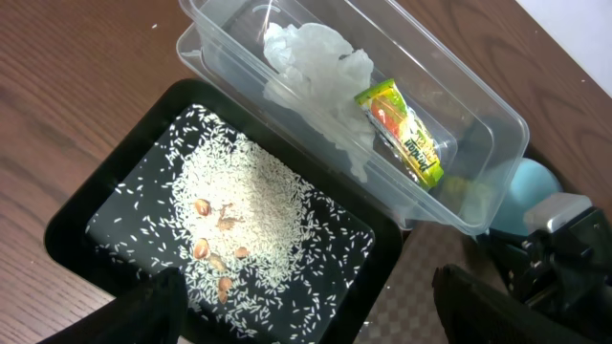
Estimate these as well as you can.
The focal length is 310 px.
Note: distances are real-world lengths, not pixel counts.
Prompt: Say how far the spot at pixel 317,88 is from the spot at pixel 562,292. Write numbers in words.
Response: twenty-seven centimetres

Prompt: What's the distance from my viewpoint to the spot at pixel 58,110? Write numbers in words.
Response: twenty-eight centimetres

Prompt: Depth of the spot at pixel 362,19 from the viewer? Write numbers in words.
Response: thirty-one centimetres

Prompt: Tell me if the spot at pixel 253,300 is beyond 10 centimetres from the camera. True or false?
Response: true

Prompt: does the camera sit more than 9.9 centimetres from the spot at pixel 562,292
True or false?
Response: true

